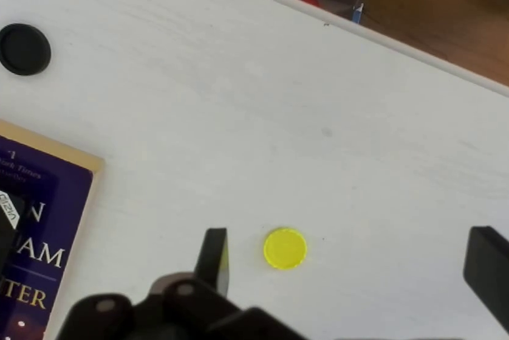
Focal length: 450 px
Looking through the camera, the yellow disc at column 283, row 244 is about 32.5 centimetres away.
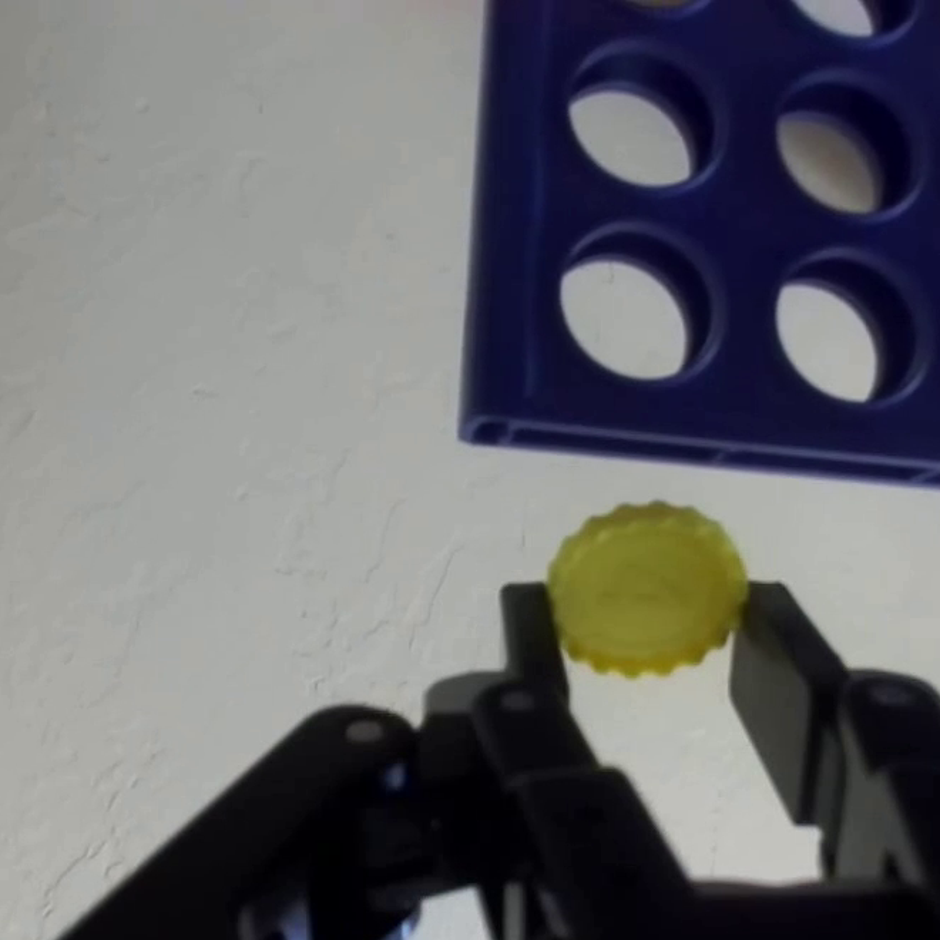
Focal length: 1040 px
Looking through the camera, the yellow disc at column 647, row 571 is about 16.0 centimetres away.
